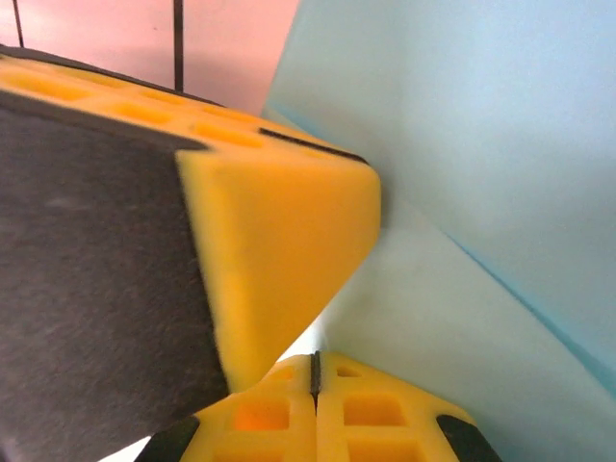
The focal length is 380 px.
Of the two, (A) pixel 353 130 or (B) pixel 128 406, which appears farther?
(A) pixel 353 130

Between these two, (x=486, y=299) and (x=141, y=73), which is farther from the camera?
(x=141, y=73)

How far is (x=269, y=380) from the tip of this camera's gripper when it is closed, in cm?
2.0

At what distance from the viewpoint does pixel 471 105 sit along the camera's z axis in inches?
2.42

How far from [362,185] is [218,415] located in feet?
0.151

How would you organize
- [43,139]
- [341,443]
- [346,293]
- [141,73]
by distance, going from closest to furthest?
[43,139]
[341,443]
[346,293]
[141,73]

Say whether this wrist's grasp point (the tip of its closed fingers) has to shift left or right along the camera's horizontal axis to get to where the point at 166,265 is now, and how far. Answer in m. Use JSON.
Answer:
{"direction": "left", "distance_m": 0.018}

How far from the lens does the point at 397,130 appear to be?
70 millimetres

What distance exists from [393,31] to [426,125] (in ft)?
0.057

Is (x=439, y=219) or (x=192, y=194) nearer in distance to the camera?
(x=192, y=194)

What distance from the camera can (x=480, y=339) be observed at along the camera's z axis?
7.0 cm

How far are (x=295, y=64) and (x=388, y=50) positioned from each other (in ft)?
0.069

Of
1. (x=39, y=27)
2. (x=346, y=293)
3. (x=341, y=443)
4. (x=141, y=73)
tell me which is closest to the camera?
(x=341, y=443)

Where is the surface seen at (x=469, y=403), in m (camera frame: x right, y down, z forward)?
(0.031, 0.033, 0.073)

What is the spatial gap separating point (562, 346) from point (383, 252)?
0.034 metres

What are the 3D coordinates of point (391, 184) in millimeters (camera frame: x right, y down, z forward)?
(16, -10, 73)

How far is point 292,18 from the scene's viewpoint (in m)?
0.077

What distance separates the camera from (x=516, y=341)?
6.6 cm

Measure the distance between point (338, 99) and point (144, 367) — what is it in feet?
0.191

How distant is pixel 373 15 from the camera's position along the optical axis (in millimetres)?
67

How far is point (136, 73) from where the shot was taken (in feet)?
0.366

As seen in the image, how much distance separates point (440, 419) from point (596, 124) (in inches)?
1.97

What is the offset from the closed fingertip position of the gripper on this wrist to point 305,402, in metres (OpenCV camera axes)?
(-0.002, -0.005, -0.026)

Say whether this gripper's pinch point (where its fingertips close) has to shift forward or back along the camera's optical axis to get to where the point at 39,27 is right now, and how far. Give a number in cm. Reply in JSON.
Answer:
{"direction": "forward", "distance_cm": 4.6}

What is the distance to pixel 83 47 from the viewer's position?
12.5cm

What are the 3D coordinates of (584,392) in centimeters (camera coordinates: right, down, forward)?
(4.5, 2.6, 6.1)

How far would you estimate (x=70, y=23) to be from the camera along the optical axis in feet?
0.413
